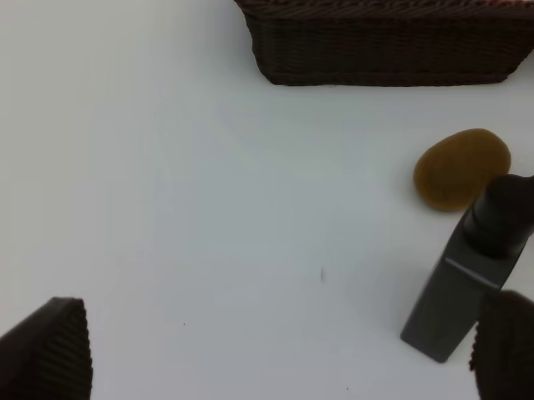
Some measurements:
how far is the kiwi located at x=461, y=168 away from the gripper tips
391 millimeters
